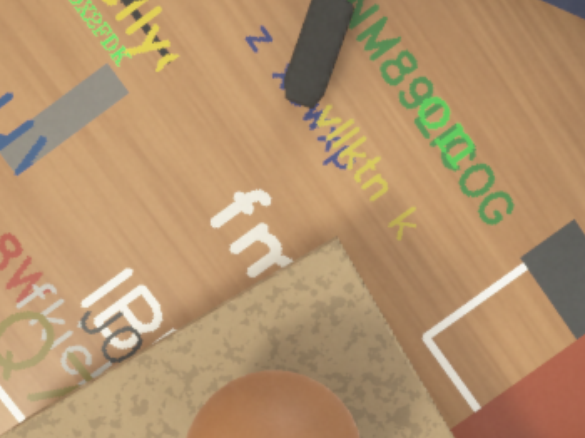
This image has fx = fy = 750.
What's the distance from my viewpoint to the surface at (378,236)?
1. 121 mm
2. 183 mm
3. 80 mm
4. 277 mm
4
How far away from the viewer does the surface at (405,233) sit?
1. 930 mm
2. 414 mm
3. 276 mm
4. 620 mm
3
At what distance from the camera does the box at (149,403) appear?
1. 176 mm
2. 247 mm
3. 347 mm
2
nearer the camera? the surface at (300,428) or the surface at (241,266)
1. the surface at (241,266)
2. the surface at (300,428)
2
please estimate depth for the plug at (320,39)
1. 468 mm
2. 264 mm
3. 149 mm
2
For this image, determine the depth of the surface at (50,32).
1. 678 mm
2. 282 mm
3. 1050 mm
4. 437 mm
2
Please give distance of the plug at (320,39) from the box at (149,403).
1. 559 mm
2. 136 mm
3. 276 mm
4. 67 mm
2
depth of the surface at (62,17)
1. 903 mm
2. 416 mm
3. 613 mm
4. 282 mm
4
